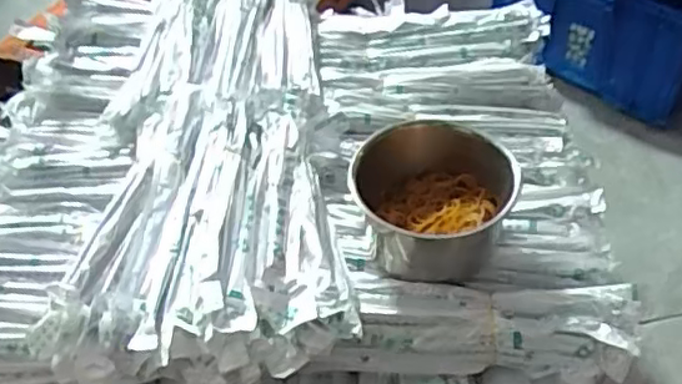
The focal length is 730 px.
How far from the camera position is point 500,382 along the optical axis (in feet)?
1.935

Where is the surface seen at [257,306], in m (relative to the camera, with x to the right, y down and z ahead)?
(-0.060, 0.083, 0.528)

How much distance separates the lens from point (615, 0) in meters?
1.204

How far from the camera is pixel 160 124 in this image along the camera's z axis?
0.684 metres

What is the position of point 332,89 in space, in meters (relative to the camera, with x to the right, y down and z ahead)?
(-0.009, -0.108, 0.765)

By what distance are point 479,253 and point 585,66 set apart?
840mm

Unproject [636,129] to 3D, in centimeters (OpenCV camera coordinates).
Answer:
(52.8, -11.3, 132.1)

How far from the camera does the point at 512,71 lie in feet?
2.575

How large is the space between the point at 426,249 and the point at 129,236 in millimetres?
244

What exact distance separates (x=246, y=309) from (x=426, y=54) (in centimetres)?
42.0

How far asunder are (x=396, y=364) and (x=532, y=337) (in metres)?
0.108

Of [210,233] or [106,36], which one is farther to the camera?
[106,36]

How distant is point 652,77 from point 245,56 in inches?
32.01

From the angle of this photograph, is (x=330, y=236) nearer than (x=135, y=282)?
No

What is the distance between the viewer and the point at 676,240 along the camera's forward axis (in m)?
1.154

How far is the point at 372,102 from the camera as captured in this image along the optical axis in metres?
0.771

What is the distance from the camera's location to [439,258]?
2.017ft

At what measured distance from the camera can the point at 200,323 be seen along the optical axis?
0.523 m

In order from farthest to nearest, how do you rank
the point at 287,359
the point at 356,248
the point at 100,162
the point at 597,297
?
the point at 100,162 → the point at 356,248 → the point at 597,297 → the point at 287,359

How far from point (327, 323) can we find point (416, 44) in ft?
1.329

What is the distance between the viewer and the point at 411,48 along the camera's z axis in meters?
0.835

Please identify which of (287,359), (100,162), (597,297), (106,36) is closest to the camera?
(287,359)

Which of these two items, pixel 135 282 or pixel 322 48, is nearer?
pixel 135 282
